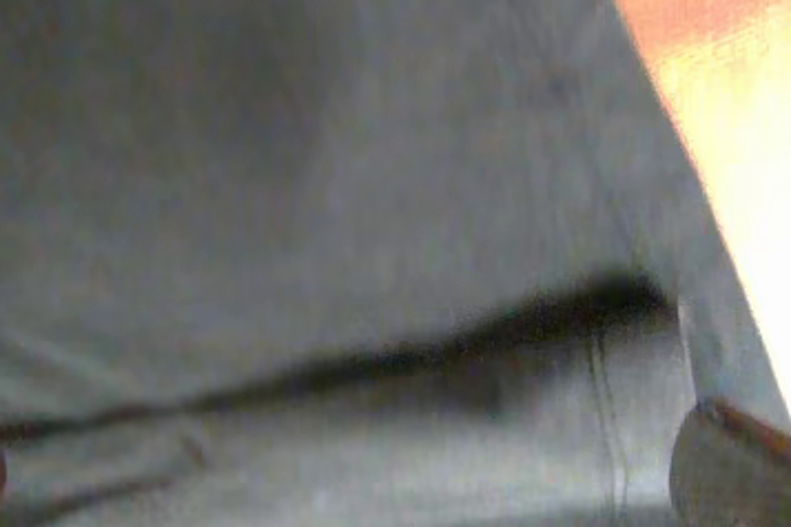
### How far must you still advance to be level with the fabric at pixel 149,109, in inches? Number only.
6.4

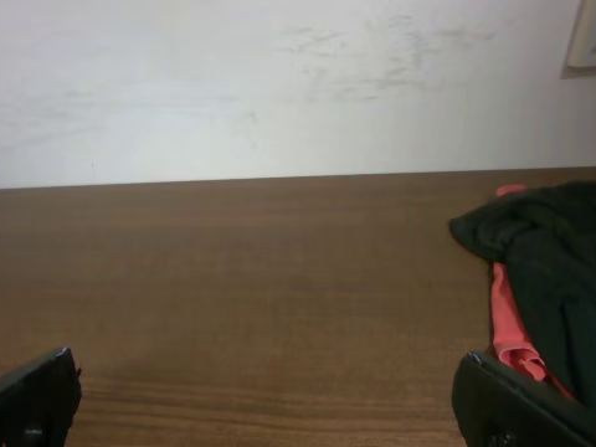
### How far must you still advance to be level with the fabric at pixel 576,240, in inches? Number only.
10.3

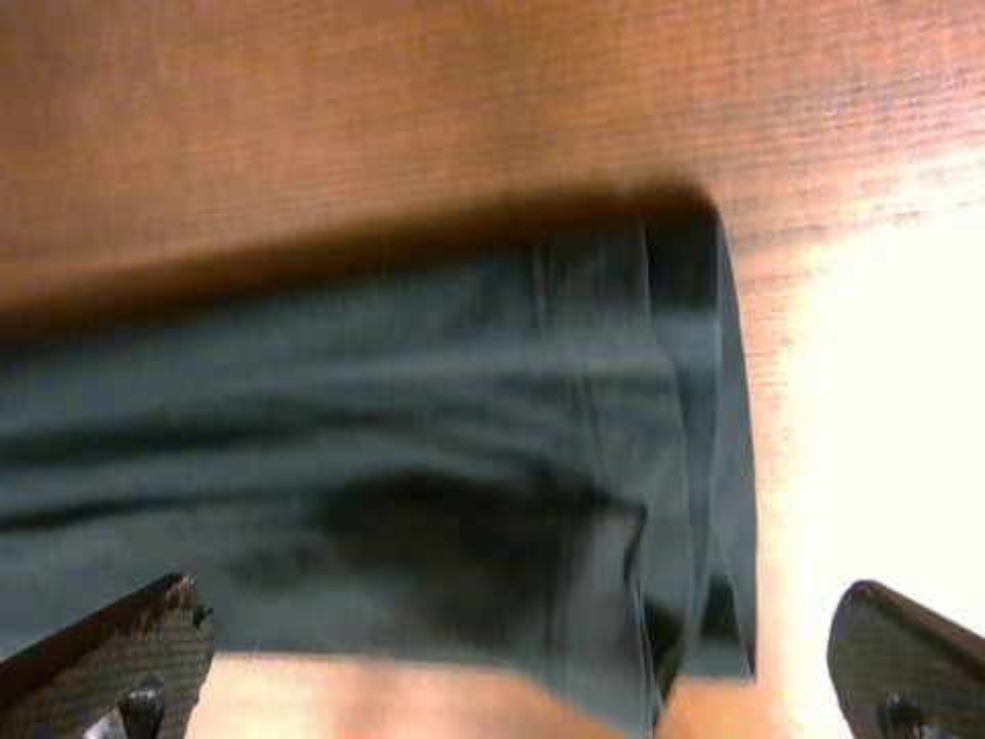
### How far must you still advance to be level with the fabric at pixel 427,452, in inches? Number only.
3.8

